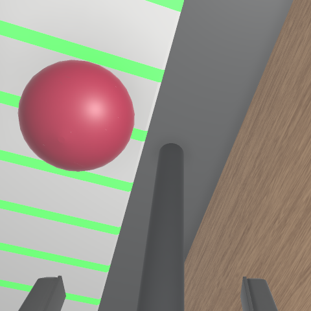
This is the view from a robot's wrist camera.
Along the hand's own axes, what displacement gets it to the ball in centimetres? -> 4.4 centimeters left, 3.6 centimeters up, 7.7 centimeters forward.
